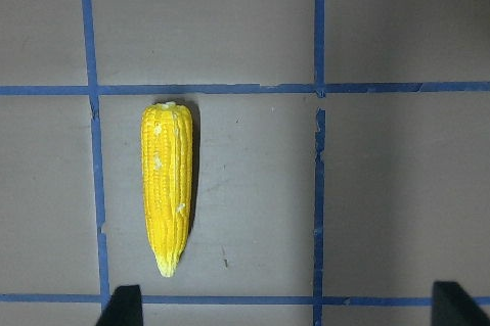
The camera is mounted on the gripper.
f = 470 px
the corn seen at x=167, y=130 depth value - 46.6 cm.
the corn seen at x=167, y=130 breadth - 4.8 cm.
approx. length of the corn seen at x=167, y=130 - 18.7 cm.
